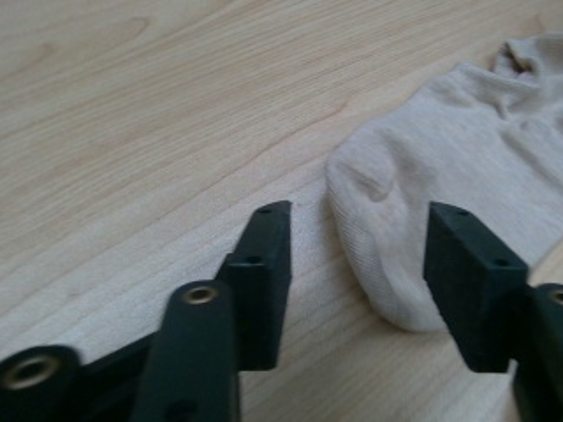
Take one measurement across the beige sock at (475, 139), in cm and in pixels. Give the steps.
True size ≈ 8.5 cm
Endpoints: (435, 80), (550, 246)
Size in the image = √((550 − 435)² + (246 − 80)²) = 202 px
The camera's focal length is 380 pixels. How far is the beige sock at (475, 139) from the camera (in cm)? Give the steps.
Distance from the camera = focal length × true size / size in the image = 380 × 8.5 / 202 = 16.0 cm
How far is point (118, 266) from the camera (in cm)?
11.9
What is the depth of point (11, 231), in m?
0.12
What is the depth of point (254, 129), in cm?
15.1
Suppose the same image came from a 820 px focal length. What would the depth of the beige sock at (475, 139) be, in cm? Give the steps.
Distance from the camera = focal length × true size / size in the image = 820 × 8.5 / 202 = 34.5 cm
